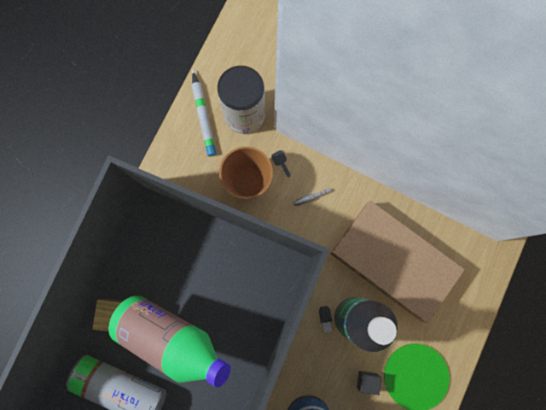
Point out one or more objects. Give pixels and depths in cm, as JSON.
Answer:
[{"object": "plug", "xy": [326, 319], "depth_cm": 75.7}, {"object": "bottle", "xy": [167, 342], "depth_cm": 61.2}]

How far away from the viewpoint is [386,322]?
579 mm

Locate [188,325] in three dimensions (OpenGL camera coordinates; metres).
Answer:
(-0.106, -0.153, -0.636)

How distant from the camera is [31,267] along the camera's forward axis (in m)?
1.561

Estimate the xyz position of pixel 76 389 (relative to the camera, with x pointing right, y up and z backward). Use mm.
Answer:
(-275, -257, -701)

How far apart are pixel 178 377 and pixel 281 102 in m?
0.375

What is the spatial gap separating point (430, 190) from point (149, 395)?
490mm

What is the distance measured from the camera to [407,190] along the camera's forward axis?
77.0cm

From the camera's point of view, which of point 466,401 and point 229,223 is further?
point 466,401

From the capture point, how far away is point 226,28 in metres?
0.837

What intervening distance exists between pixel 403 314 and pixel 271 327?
0.204 m

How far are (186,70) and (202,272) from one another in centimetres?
105.5

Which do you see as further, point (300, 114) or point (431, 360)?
point (431, 360)

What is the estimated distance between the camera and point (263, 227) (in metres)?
0.630

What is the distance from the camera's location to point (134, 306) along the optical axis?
664 millimetres

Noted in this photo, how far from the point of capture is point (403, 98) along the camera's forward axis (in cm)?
49.3

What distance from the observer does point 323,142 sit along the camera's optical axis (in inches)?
29.39

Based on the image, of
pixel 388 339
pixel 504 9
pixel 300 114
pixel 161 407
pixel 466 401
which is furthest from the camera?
pixel 466 401
